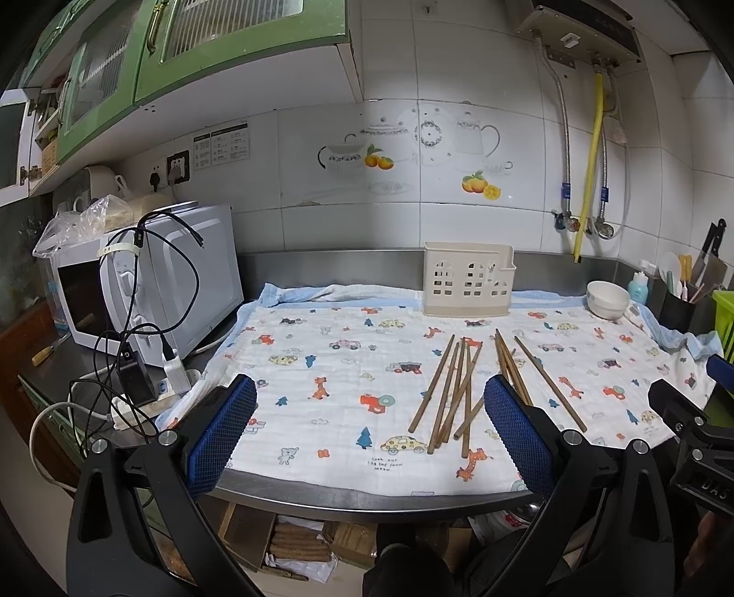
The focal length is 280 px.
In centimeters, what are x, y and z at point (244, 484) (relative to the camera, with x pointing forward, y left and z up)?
(22.7, 13.2, -19.6)

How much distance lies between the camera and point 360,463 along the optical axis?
0.263 meters

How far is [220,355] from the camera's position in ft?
1.369

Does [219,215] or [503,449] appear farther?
[219,215]

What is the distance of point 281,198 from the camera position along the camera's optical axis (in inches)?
24.81

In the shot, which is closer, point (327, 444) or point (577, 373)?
point (327, 444)

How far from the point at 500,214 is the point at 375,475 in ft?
2.036

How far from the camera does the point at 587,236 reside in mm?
615

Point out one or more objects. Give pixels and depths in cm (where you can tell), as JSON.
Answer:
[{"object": "microwave", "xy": [152, 280], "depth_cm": 33.8}, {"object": "white bowl", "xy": [608, 299]}, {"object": "cartoon-print cloth", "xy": [344, 367], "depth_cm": 42.5}, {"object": "cream plastic utensil holder", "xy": [467, 279], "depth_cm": 53.7}]

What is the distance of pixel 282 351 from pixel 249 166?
0.459 metres

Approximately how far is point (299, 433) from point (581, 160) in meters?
0.868

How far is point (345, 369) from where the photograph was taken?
42.0cm

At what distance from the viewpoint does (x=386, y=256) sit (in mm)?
644

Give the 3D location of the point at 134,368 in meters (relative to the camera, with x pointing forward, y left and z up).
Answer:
(0.267, 0.309, -0.094)

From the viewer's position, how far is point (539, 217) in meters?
0.613

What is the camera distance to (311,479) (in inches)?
9.49

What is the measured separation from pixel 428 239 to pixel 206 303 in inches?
20.13

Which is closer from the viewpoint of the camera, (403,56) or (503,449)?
(503,449)
